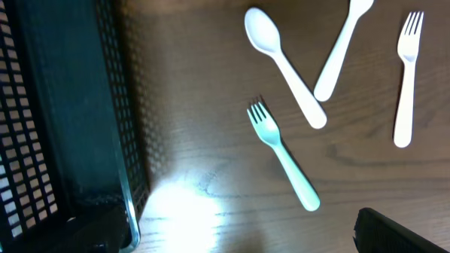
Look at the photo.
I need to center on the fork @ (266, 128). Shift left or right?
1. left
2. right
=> 2.
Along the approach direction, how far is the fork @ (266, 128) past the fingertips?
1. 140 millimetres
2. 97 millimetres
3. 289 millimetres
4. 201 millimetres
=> 4.
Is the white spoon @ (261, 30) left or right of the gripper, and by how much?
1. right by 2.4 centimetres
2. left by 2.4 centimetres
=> 1.
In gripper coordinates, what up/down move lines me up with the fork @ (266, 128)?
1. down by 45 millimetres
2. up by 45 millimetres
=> 1.
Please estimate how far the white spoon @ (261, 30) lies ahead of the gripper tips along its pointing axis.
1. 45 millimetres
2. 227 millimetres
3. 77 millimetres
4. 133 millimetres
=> 2.
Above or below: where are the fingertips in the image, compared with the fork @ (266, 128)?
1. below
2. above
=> 1.
